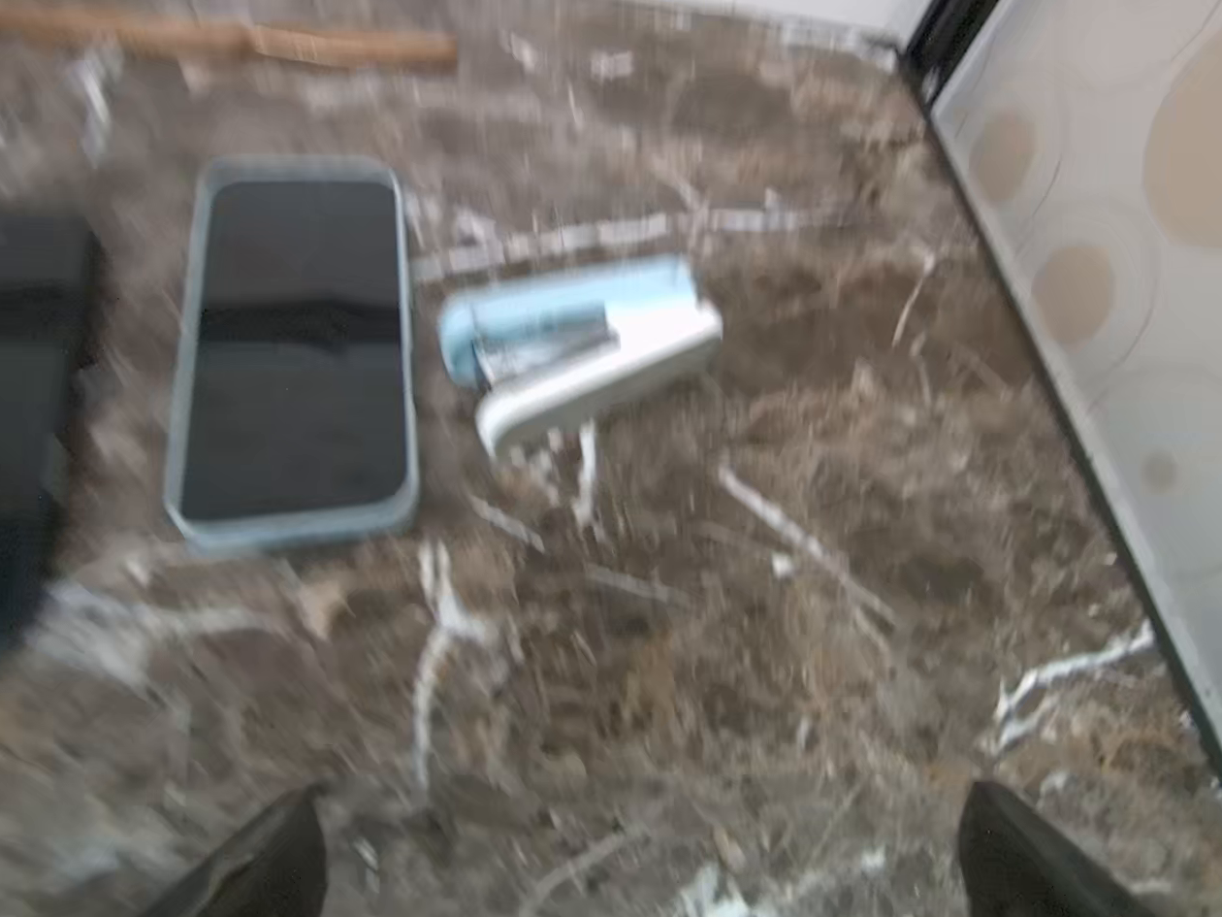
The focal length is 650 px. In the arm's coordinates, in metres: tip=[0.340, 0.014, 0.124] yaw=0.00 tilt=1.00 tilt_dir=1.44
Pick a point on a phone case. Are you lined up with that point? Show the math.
Phone case: pixel (348, 522)
Spot straight below the gripper: (559, 840)
Offset right in the picture ≈ -0.073 m
Offset up in the picture ≈ 0.084 m
Picture right, in the arm's axes = (cos(yaw), sin(yaw)) = (cos(0.00), sin(0.00)) = (1.000, 0.000)
Picture up, in the arm's axes = (-sin(yaw), cos(yaw)) = (0.000, 1.000)
Move = offset right * picture right + offset up * picture up = -0.073 * (1.000, 0.000) + 0.084 * (0.000, 1.000) = (-0.073, 0.084) m
Target = tip + move = (0.340, 0.014) + (-0.073, 0.084) = (0.267, 0.098) m
Length of the move = sqrt((-0.073)^2 + 0.084^2) = 0.111 m
Lined up (within 0.02 m)? 0.111 >= 0.02, so no
